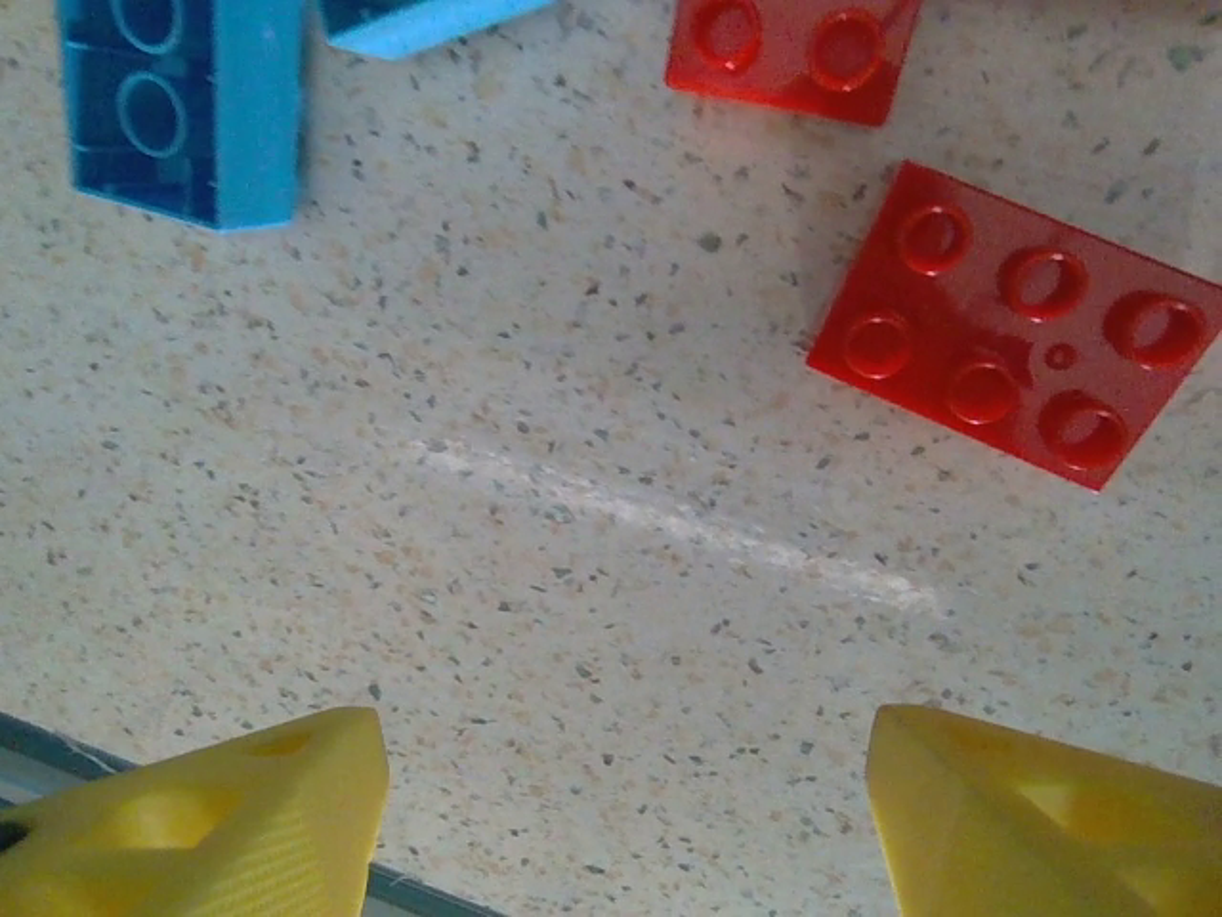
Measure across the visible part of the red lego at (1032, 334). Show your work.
True span ≈ 4.7 cm
Edges: (857, 258), (1170, 394)
Span in the image = √((1170 − 857)² + (394 − 258)²) = 341 px
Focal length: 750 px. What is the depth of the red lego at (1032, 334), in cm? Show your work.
Distance = focal length × true span / span in the image = 750 × 4.7 / 341 = 10.3 cm
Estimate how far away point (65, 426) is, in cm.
18.6
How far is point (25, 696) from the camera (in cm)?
23.1
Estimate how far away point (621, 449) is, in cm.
14.8
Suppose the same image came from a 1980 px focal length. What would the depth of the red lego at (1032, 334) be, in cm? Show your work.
Distance = focal length × true span / span in the image = 1980 × 4.7 / 341 = 27.3 cm
